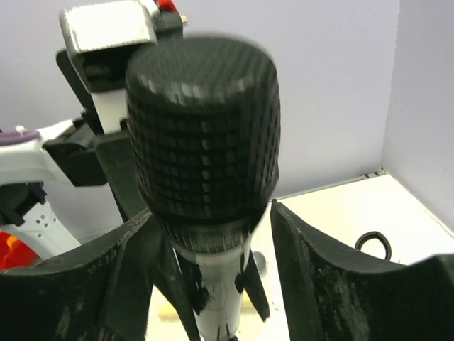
Distance, please: fingertips to the black microphone. I need it in centimetres. No need to be exact. Tell me briefly.
Answer: My estimate: 9 cm.
